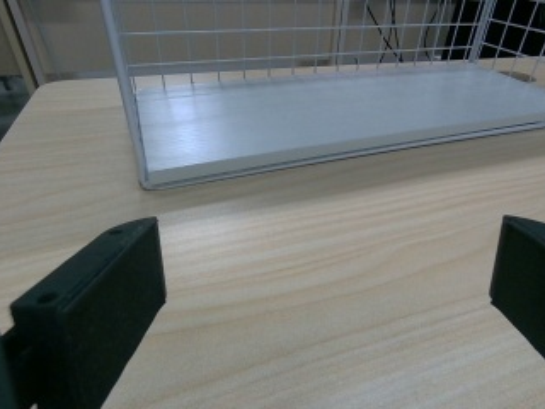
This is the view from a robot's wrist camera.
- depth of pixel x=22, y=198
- 22.3 centimetres
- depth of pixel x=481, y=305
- 15.7 centimetres
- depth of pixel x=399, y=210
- 21.4 centimetres
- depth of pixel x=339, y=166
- 25.6 centimetres
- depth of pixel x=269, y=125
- 28.7 centimetres
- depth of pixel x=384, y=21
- 155.7 centimetres
